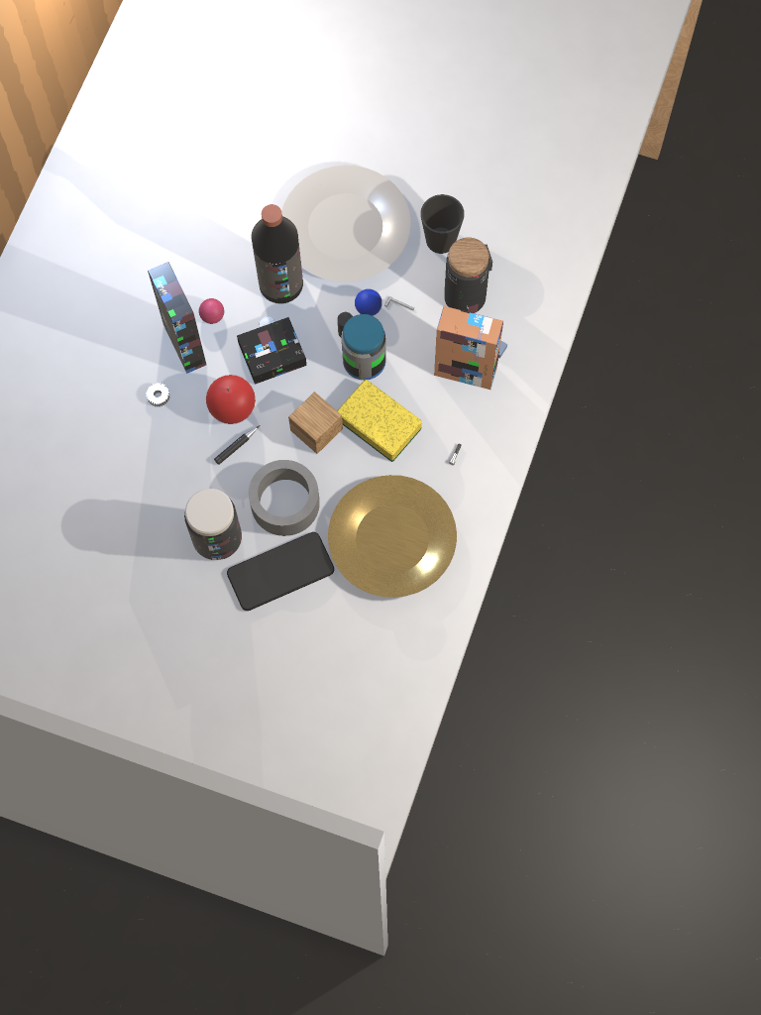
In camera coordinates, the phone at <280, 571> has a depth of 2.52 meters.
From the look of it, the jar at <467, 275> is 2.54 meters from the camera.
From the viewpoint of this photo, the box at <271, 350> is 2.62 meters away.
